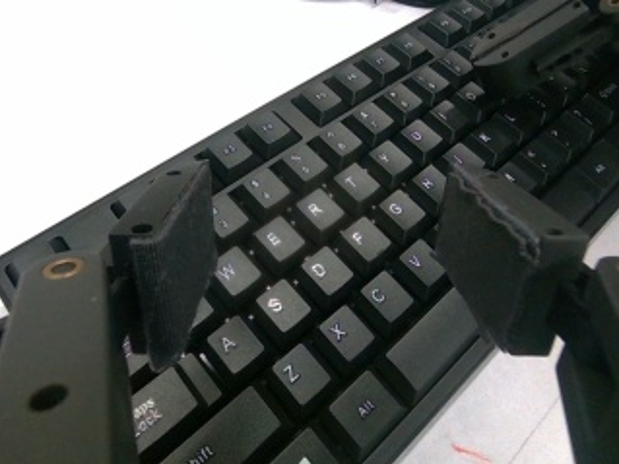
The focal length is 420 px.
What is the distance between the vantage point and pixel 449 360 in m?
0.13

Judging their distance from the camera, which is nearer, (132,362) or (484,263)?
(484,263)

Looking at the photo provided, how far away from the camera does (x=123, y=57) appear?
0.695 ft

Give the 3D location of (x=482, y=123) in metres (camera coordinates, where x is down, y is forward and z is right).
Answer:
(-0.048, 0.186, 0.076)

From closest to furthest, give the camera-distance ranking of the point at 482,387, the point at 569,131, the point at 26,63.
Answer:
the point at 482,387
the point at 569,131
the point at 26,63

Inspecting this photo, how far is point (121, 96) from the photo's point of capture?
198 millimetres

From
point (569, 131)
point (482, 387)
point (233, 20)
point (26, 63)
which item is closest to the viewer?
point (482, 387)

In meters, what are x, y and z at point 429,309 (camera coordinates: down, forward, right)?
(0.026, 0.143, 0.040)

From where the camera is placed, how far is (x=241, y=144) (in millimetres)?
161

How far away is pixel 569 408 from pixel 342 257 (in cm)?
8.4

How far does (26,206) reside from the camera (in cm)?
16.4

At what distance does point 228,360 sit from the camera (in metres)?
0.12

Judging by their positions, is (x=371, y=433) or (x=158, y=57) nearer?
(x=371, y=433)

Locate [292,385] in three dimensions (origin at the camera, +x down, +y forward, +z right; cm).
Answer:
(4.4, 12.2, -0.5)

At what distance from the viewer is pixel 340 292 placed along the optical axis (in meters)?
0.14

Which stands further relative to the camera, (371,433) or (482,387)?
(482,387)

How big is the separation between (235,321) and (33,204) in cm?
10.2

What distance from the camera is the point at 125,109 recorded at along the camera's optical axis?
0.19 metres

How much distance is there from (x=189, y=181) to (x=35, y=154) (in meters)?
0.12

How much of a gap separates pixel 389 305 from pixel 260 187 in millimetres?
61

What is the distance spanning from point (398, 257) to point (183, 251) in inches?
3.21

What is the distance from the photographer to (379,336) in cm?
13.5
